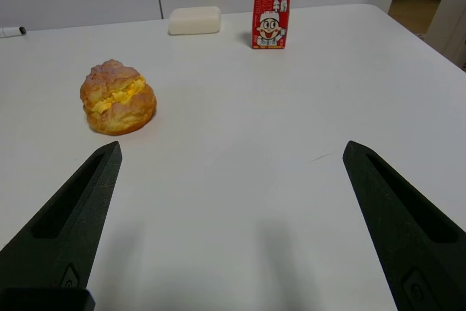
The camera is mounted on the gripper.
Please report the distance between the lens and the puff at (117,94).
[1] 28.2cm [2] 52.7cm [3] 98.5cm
1
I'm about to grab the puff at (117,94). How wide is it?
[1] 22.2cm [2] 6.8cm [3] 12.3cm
2
